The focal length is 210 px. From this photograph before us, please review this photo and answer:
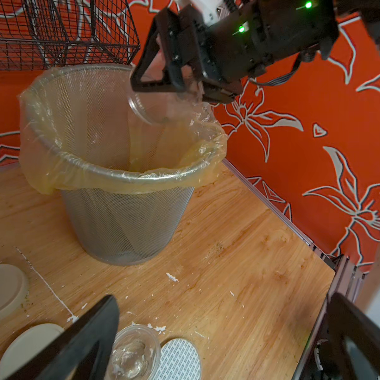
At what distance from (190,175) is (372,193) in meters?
0.540

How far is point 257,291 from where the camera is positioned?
1.630 ft

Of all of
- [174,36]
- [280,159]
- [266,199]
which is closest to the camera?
[174,36]

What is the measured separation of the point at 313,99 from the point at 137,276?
600 millimetres

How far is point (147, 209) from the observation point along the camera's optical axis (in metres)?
0.326

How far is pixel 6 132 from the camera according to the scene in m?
0.524

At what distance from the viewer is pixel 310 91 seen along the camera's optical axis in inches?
21.02

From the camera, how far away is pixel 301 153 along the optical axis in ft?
2.021

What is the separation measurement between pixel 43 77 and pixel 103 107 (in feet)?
0.359

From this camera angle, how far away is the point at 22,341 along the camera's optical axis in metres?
0.359

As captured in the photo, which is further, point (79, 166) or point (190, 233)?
point (190, 233)

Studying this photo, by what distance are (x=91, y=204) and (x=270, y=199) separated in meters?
0.623

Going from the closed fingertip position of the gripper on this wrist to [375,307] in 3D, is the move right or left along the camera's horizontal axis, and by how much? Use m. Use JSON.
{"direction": "right", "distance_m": 0.251}

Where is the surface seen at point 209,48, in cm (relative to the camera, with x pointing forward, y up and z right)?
(21.4, 13.6, 2.1)

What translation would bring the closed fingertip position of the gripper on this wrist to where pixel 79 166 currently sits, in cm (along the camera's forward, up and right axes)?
(15.2, 7.1, -13.0)

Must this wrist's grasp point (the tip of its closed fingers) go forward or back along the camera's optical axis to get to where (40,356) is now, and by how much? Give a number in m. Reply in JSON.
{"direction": "back", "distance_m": 0.023}

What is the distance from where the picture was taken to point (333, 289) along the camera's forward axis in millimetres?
544

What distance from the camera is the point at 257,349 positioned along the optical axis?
42.3cm

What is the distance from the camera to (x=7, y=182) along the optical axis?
528 millimetres

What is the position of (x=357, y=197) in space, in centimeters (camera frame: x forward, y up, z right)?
(54.0, -1.9, 47.4)

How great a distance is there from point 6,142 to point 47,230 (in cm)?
22.0

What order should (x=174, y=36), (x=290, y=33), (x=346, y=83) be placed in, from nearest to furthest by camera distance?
(x=290, y=33), (x=174, y=36), (x=346, y=83)

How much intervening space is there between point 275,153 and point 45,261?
25.59 inches

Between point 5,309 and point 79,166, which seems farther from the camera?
point 5,309

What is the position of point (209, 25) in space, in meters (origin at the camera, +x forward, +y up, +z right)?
(0.219, 0.162, 0.021)

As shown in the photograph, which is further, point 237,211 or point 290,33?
point 237,211

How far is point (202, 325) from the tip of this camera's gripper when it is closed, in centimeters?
39.2
